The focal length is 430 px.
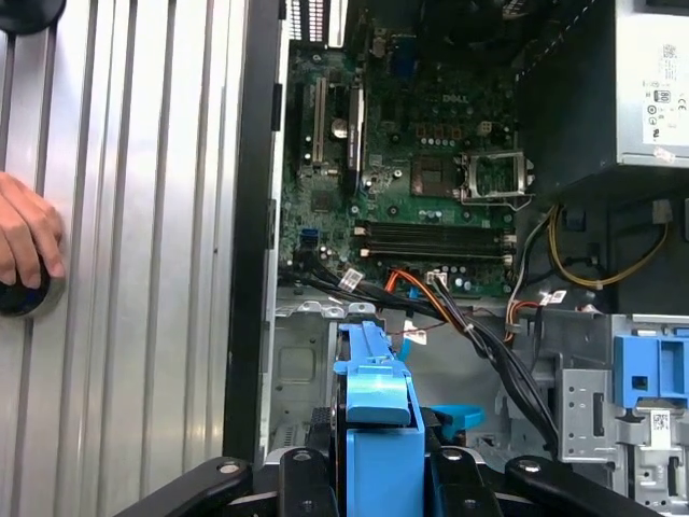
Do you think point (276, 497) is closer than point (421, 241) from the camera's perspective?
Yes

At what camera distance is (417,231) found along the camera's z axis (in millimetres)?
420

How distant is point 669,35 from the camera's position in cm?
30.6

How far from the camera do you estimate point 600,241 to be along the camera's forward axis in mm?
449

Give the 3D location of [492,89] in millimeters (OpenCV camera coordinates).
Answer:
(157, -181, 443)

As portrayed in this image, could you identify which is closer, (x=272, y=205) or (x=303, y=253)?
(x=272, y=205)

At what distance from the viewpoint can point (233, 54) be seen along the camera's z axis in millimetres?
450

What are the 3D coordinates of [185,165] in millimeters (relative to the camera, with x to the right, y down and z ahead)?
(-161, -101, 438)

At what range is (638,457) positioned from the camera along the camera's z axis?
0.917 ft

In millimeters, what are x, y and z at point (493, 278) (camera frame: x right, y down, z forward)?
(152, 15, 428)

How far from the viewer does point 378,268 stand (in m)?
0.417

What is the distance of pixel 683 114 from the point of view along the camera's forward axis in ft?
0.987

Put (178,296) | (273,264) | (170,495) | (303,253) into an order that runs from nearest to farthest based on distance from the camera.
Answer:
1. (170,495)
2. (273,264)
3. (303,253)
4. (178,296)

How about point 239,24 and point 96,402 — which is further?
point 239,24

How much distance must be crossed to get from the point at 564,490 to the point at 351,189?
0.300 m

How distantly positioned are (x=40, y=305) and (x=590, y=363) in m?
0.477

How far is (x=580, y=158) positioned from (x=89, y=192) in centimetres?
45.7

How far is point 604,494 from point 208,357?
0.383 m

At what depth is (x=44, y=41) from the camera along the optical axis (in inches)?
17.34

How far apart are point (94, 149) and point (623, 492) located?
540 millimetres

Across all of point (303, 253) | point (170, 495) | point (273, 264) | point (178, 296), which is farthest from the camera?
point (178, 296)

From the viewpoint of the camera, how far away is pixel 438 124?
43.5 cm

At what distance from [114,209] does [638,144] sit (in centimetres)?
46.1
